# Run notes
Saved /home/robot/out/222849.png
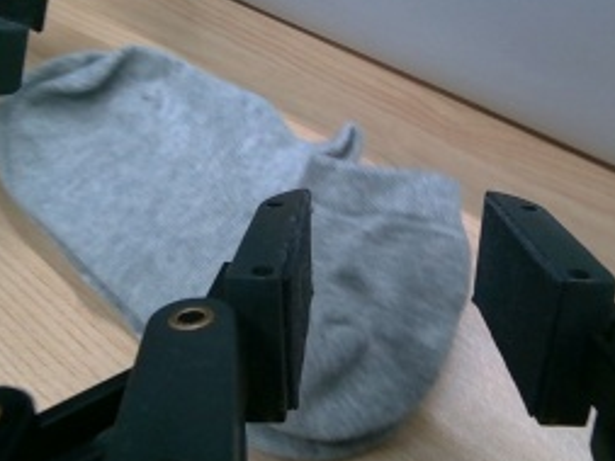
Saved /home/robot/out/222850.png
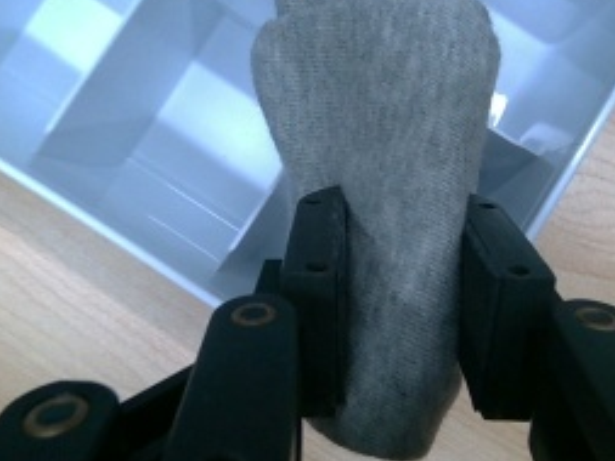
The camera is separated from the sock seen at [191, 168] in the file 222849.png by 0.178 meters.
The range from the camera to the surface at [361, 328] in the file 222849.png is 0.123 meters.
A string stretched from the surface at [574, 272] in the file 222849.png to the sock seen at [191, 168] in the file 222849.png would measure 0.134 meters.
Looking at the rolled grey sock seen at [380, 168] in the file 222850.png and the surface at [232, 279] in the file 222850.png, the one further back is the surface at [232, 279] in the file 222850.png.
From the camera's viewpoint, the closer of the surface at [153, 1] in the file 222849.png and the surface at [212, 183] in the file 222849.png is the surface at [212, 183] in the file 222849.png.
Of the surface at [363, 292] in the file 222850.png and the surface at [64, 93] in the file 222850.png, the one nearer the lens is the surface at [363, 292] in the file 222850.png.
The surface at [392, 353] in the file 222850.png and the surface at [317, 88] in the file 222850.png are 0.045 meters apart.
